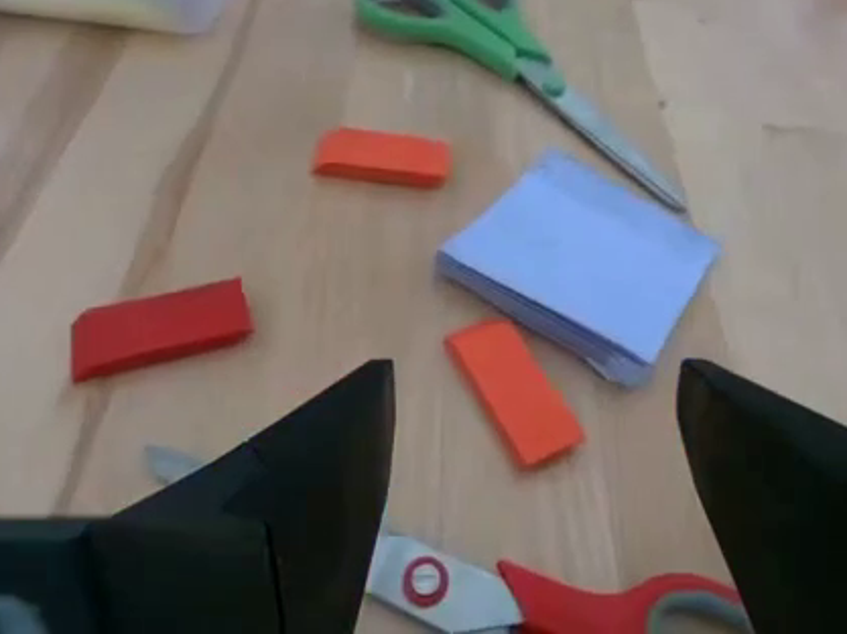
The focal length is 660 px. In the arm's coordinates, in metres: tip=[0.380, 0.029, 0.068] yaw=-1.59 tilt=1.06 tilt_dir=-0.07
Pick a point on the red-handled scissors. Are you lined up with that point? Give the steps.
Red-handled scissors: at (518, 590)
Where the gripper would land if it went straight down: (481, 541)
Offset right in the picture ≈ 0.009 m
Offset up in the picture ≈ -0.013 m
Picture right, in the arm's axes = (cos(yaw), sin(yaw)) = (cos(-1.59), sin(-1.59)) = (-0.019, -1.000)
Picture up, in the arm's axes = (-sin(yaw), cos(yaw)) = (1.000, -0.019)
Move = offset right * picture right + offset up * picture up = 0.009 * (-0.019, -1.000) + (-0.013) * (1.000, -0.019) = (-0.013, -0.009) m
Target = tip + move = (0.380, 0.029) + (-0.013, -0.009) = (0.367, 0.020) m
Distance to move = sqrt((-0.013)^2 + (-0.009)^2) = 0.016 m
Lined up (within 0.02 m)? 0.016 < 0.02, so yes
